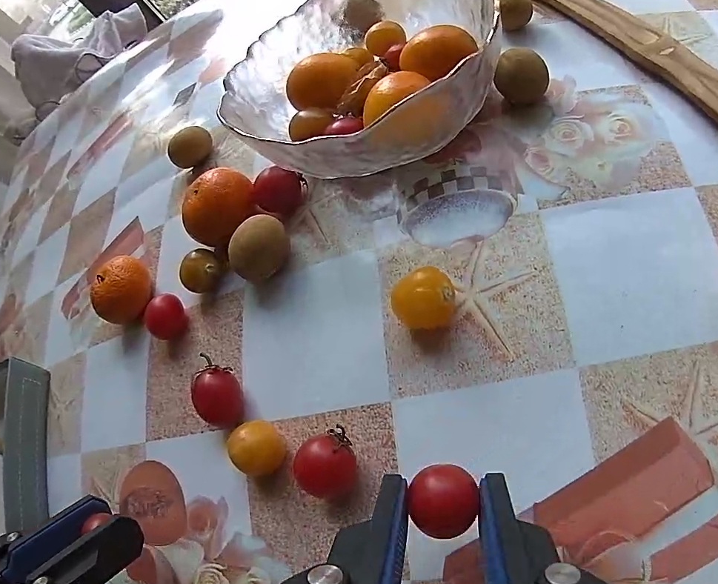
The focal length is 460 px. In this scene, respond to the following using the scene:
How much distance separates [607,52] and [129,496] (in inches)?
12.95

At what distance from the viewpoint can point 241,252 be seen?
18.8 cm

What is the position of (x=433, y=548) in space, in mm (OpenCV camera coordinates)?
(23, 84, 131)

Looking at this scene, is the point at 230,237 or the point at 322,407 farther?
the point at 230,237

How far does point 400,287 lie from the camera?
0.512ft

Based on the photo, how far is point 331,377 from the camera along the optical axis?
17.1cm

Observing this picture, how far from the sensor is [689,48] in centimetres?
16.6

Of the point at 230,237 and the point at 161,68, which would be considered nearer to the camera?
the point at 230,237

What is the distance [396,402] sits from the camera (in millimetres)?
157

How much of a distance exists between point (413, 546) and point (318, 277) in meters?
0.113

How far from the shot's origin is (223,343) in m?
0.201

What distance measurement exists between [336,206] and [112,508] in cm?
19.1

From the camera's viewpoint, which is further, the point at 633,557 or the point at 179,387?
the point at 179,387

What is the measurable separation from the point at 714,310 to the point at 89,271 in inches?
13.83

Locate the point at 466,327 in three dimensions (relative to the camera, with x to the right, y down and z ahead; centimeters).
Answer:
(3.8, 1.2, 15.7)

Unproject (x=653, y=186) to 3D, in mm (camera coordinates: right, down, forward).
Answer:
(112, -47, 149)

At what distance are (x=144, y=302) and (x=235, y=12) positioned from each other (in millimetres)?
285

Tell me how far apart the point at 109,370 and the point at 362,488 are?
0.562 ft

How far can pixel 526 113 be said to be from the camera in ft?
0.607

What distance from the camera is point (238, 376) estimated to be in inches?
7.50

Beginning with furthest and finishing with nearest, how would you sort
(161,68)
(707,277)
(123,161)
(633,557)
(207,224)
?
(161,68) → (123,161) → (207,224) → (707,277) → (633,557)

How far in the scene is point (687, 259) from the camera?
13.3 centimetres

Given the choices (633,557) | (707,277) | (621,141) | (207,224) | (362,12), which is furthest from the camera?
(362,12)
